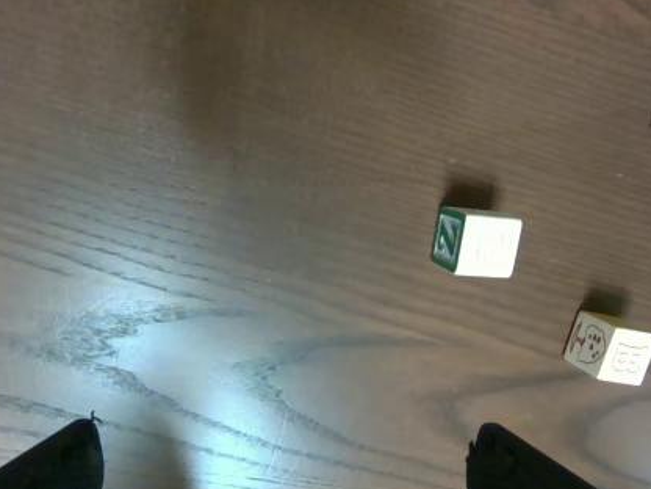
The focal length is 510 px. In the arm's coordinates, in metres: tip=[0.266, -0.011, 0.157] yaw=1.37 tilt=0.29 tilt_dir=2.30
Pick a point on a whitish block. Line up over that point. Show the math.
Whitish block: pixel (607, 348)
Going straight down, the gripper lands at: (225, 263)
Offset right in the picture ≈ 0.198 m
Offset up in the picture ≈ -0.045 m
Picture right, in the arm's axes = (cos(yaw), sin(yaw)) = (cos(1.37), sin(1.37)) = (0.199, 0.980)
Picture up, in the arm's axes = (-sin(yaw), cos(yaw)) = (-0.980, 0.199)
Move = offset right × picture right + offset up × picture up = 0.198 × (0.199, 0.980) + (-0.045) × (-0.980, 0.199) = (0.084, 0.185) m
Goal = tip + move = (0.266, -0.011) + (0.084, 0.185) = (0.350, 0.174) m
Distance to move = √(0.084² + 0.185²) = 0.203 m
Already lined up (within 0.02 m)? 0.203 ≥ 0.02, so no
